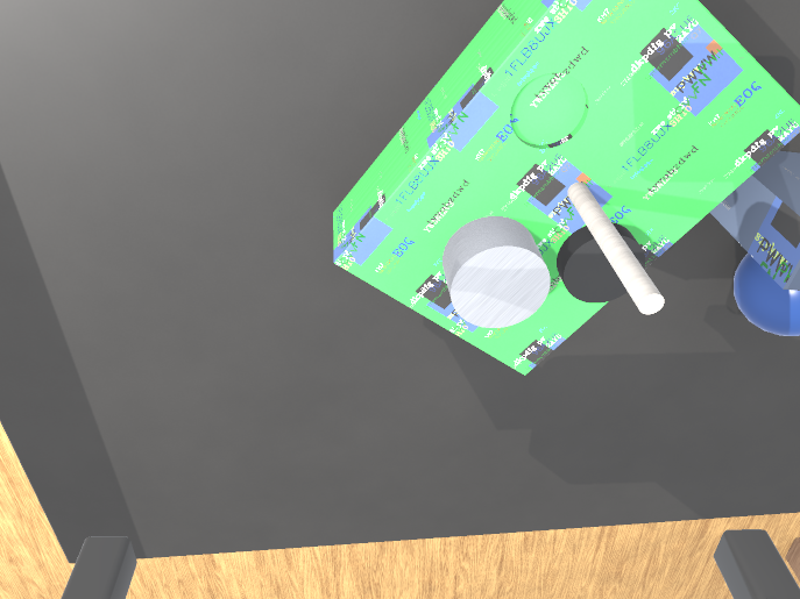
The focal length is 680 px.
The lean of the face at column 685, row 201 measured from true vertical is 90°.
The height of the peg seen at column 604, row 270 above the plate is 0.9 cm.
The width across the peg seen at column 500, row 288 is 3.4 cm.
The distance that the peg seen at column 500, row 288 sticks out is 2.0 cm.
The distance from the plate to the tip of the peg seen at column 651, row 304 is 6.5 cm.
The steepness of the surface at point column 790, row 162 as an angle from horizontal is 90°.
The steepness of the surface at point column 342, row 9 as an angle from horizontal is 0°.
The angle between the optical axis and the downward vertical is 36°.
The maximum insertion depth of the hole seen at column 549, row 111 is 0.3 cm.
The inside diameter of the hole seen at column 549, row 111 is 2.5 cm.
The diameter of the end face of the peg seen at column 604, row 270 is 2.9 cm.
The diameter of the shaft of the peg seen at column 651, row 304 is 0.7 cm.
